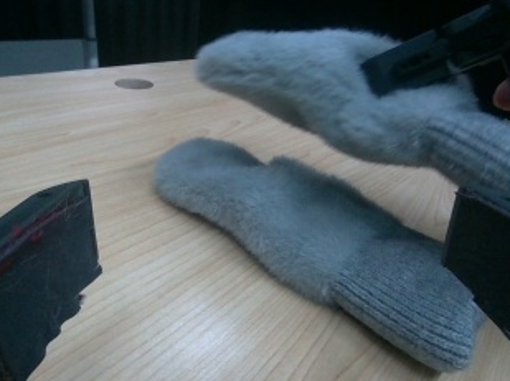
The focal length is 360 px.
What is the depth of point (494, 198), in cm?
8.1
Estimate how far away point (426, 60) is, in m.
0.171
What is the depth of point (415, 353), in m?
0.152
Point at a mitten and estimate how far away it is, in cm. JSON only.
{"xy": [337, 248], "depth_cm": 19.0}
